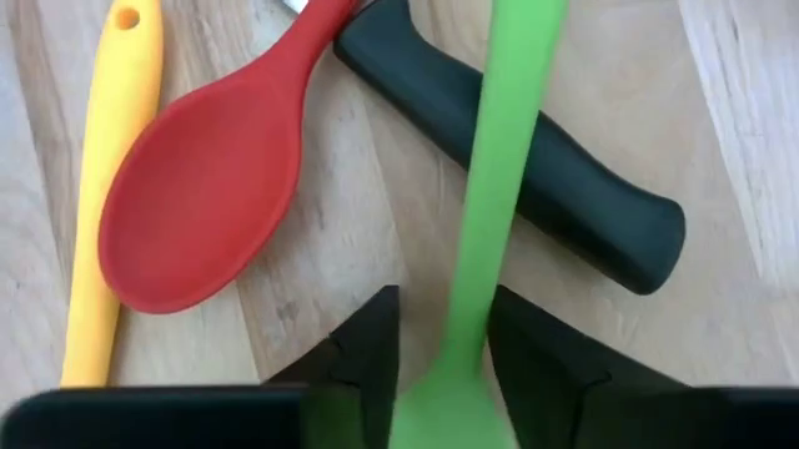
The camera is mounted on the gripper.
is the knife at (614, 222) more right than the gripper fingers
Yes
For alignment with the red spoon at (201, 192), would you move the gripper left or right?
Left
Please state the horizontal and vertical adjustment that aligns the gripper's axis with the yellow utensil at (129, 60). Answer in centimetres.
Left: 7.8 centimetres; up: 6.1 centimetres
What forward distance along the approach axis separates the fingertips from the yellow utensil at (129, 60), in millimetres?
10 millimetres
